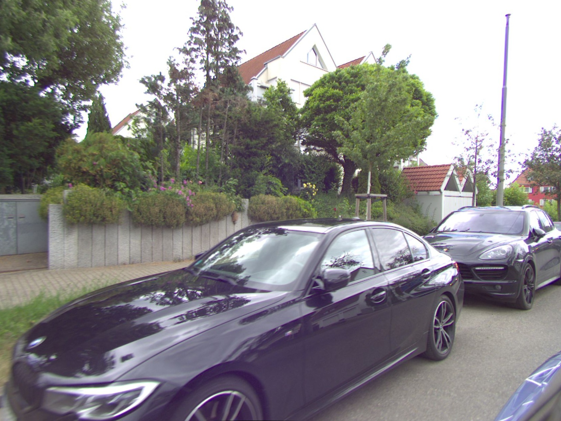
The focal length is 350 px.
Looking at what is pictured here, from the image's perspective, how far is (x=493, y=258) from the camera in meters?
5.55

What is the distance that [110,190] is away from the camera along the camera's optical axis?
7379 mm

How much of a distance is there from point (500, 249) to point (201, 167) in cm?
774

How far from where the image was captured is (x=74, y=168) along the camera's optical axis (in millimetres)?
7731

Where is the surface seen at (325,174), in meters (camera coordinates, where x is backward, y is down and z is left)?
(-17.62, -1.74, -2.23)

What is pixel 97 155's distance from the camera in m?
7.74

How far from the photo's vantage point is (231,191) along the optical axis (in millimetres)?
9985

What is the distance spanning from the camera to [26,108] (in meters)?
7.15

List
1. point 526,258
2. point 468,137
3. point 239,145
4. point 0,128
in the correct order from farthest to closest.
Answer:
point 468,137 > point 239,145 > point 0,128 > point 526,258

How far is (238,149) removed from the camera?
1067cm

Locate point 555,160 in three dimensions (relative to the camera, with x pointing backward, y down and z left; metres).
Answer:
(-21.88, -2.87, -16.34)

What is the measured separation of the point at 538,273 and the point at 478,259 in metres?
1.32

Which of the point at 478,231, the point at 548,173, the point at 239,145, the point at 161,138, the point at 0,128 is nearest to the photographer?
the point at 478,231

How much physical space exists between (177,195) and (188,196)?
257 mm

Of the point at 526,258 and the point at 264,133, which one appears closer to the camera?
the point at 526,258

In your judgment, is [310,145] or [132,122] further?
[310,145]

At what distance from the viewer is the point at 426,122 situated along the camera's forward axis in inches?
663

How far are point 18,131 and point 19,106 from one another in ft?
1.98

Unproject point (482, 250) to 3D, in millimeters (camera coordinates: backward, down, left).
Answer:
(-5752, 606, -3182)

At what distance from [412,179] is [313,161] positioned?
24.2 ft

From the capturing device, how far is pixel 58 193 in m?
6.86

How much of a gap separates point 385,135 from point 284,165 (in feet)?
28.7

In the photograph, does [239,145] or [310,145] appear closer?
[239,145]
